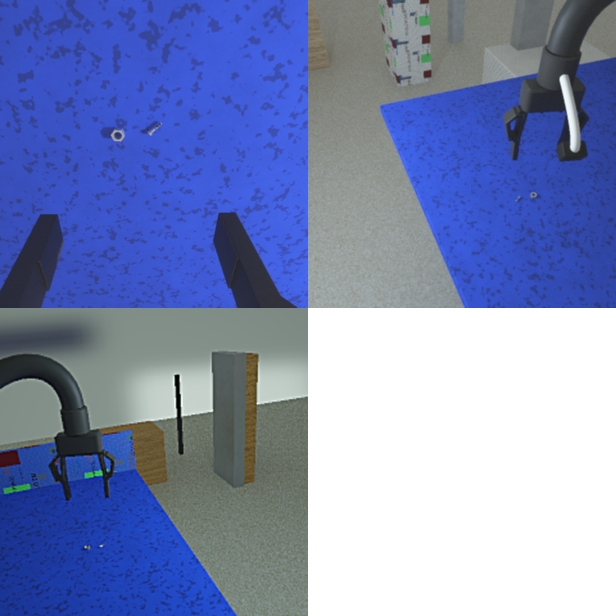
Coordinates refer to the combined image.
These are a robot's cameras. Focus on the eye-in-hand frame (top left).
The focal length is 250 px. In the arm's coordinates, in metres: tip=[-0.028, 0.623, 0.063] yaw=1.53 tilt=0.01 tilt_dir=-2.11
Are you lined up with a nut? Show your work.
Nut: at (115, 136)
Where the gripper would land: (138, 125)
Offset right in the picture ≈ -0.026 m
Offset up in the picture ≈ -0.012 m
Picture right, in the arm's axes = (cos(yaw), sin(yaw)) = (cos(1.53), sin(1.53)) = (0.041, 0.999)
Picture up, in the arm's axes = (-sin(yaw), cos(yaw)) = (-0.999, 0.041)
Move = offset right × picture right + offset up × picture up = -0.026 × (0.041, 0.999) + (-0.012) × (-0.999, 0.041) = (0.011, -0.026) m
Target = tip + move = (-0.028, 0.623) + (0.011, -0.026) = (-0.017, 0.597) m
Distance to move = √(0.011² + (-0.026)²) = 0.028 m
Lined up (within 0.02 m)? 0.028 ≥ 0.02, so no
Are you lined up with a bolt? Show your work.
Bolt: at (153, 129)
Where the gripper would land: (138, 125)
Offset right in the picture ≈ 0.015 m
Offset up in the picture ≈ -0.003 m
Picture right, in the arm's axes = (cos(yaw), sin(yaw)) = (cos(1.53), sin(1.53)) = (0.041, 0.999)
Picture up, in the arm's axes = (-sin(yaw), cos(yaw)) = (-0.999, 0.041)
Move = offset right × picture right + offset up × picture up = 0.015 × (0.041, 0.999) + (-0.003) × (-0.999, 0.041) = (0.004, 0.015) m
Target = tip + move = (-0.028, 0.623) + (0.004, 0.015) = (-0.024, 0.638) m
Distance to move = √(0.004² + 0.015²) = 0.016 m
Lined up (within 0.02 m)? 0.016 < 0.02, so yes
